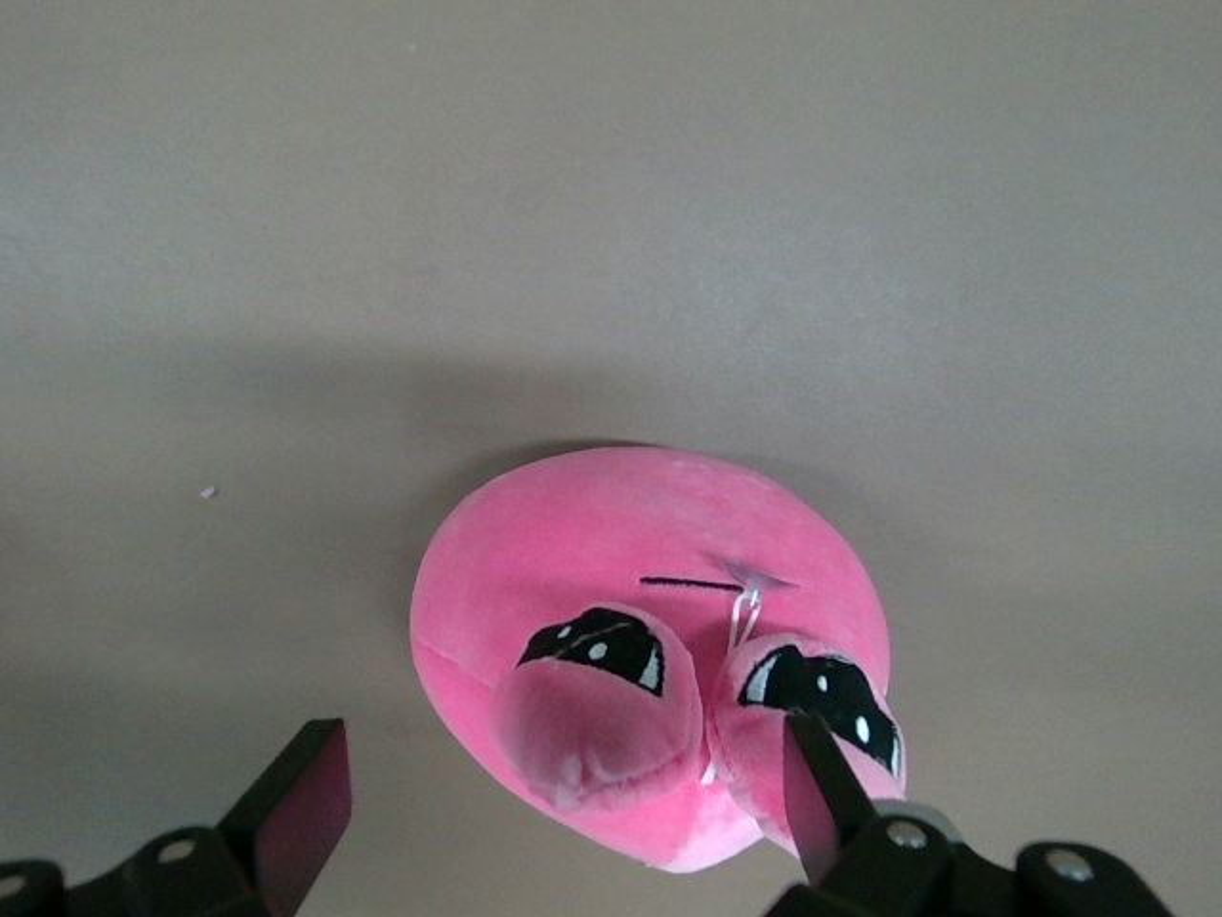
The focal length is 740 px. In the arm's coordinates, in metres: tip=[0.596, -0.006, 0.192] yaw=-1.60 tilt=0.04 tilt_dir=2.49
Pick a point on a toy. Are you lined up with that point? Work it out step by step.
Toy: at (631, 606)
Where the gripper would land: (570, 708)
Error right in the image ≈ 0.016 m
Error up in the image ≈ 0.008 m
Image right, in the arm's axes = (cos(yaw), sin(yaw)) = (cos(-1.60), sin(-1.60)) = (-0.029, -1.000)
Image up, in the arm's axes = (-sin(yaw), cos(yaw)) = (1.000, -0.029)
Move = error right * image right + error up * image up = 0.016 * (-0.029, -1.000) + 0.008 * (1.000, -0.029) = (0.008, -0.016) m
New position = tip + move = (0.596, -0.006) + (0.008, -0.016) = (0.604, -0.022) m
Length of the move = sqrt(0.008^2 + (-0.016)^2) = 0.018 m
Lined up (within 0.02 m)? 0.018 < 0.02, so yes
